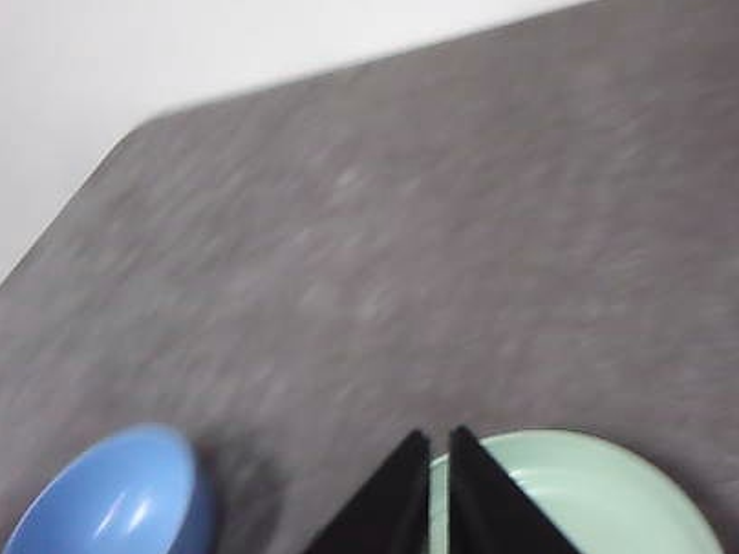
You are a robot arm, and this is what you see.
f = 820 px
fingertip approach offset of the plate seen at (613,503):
21 cm
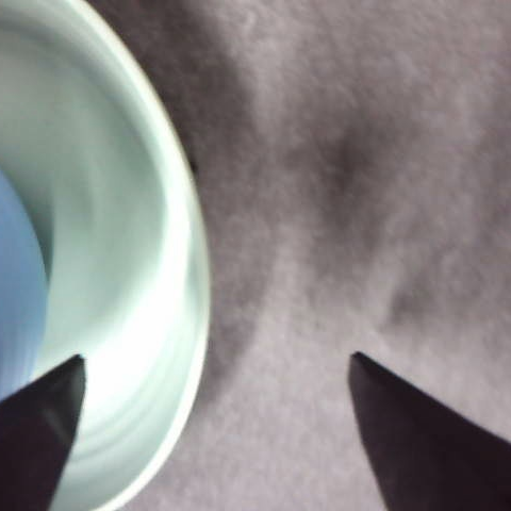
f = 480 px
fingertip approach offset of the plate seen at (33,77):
7 cm
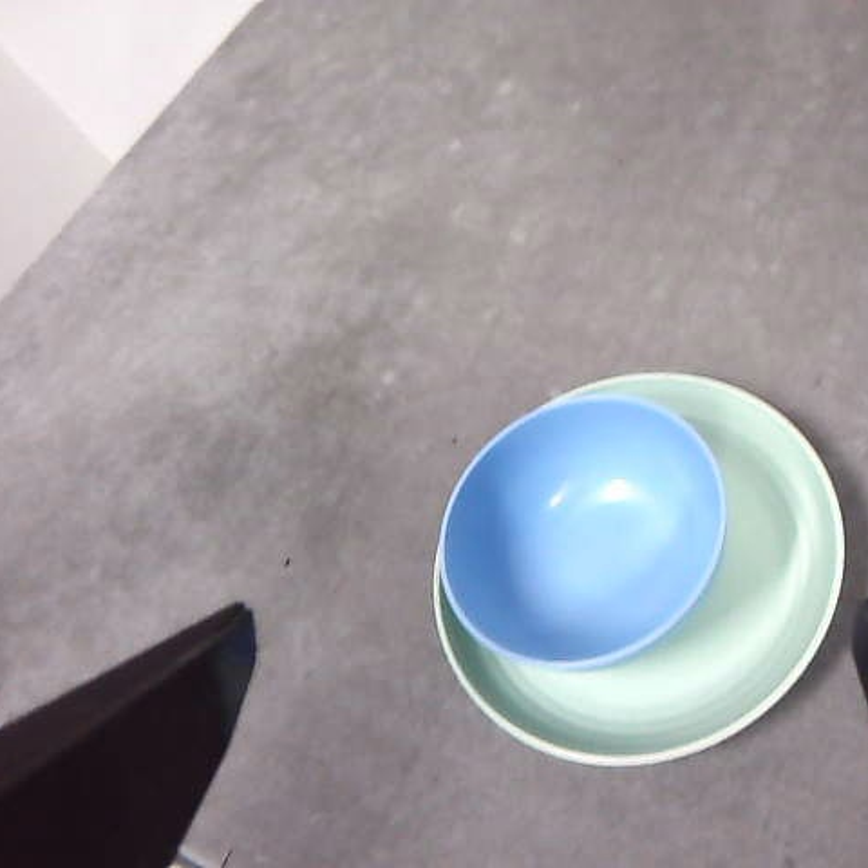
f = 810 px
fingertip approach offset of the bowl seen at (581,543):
27 cm
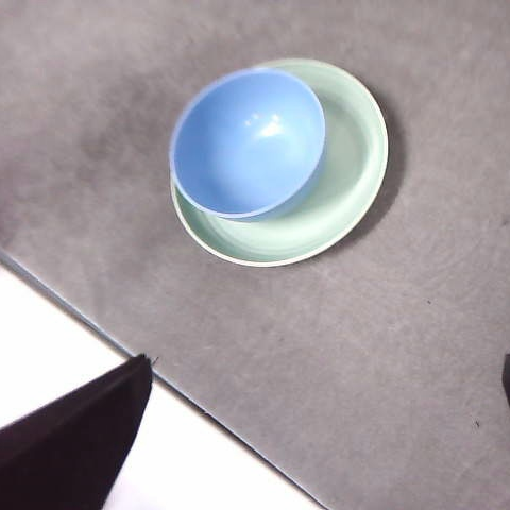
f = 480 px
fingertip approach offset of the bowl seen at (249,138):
34 cm
